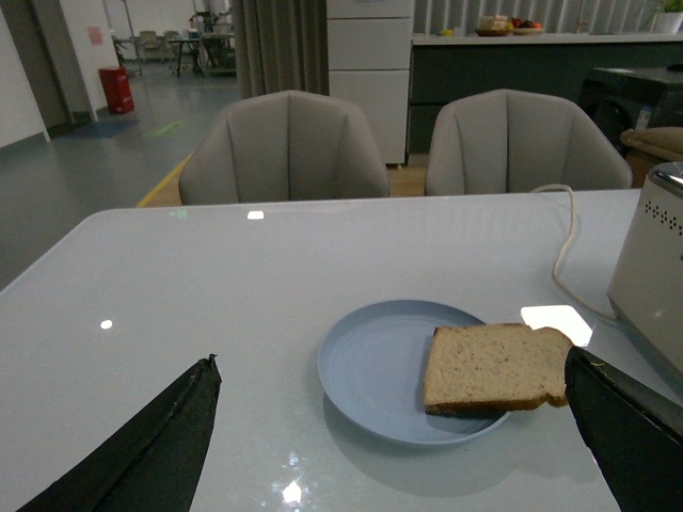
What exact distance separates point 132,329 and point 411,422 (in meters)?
0.353

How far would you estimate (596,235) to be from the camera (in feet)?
2.327

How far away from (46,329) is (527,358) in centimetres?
55.6

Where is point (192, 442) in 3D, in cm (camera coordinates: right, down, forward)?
(-3.1, 3.8, 8.9)

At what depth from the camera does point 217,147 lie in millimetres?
1007

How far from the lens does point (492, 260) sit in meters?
0.644

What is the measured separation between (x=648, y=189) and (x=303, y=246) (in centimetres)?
46.6

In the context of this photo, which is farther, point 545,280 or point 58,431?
point 545,280

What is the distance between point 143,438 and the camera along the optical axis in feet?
0.231

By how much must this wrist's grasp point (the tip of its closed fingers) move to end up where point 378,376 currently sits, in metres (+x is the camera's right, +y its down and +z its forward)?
(0.028, 0.096, 0.334)

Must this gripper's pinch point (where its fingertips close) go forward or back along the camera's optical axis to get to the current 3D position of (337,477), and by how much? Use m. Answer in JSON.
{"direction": "forward", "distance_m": 0.242}

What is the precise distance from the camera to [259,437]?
0.379 meters

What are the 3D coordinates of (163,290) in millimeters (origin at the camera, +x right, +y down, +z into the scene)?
(-250, 41, 595)

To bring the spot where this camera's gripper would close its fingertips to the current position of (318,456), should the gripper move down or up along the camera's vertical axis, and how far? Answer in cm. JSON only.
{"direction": "down", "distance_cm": 14.4}

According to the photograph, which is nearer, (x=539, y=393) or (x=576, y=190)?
(x=539, y=393)

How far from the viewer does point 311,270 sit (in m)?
0.634

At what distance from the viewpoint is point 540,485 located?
333 millimetres

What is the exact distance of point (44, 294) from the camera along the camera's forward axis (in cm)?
59.1

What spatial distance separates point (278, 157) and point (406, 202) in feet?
1.221

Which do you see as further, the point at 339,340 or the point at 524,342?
the point at 339,340

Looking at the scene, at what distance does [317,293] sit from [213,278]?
0.159 metres

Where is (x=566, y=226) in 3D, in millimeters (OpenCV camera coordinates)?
(393, -61, 742)

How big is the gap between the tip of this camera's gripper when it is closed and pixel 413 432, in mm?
309

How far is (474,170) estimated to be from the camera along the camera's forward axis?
101.1 cm

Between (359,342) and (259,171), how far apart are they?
0.689 m

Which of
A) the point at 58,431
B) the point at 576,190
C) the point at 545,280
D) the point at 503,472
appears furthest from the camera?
the point at 576,190

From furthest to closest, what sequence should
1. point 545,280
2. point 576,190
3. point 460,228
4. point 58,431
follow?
1. point 576,190
2. point 460,228
3. point 545,280
4. point 58,431
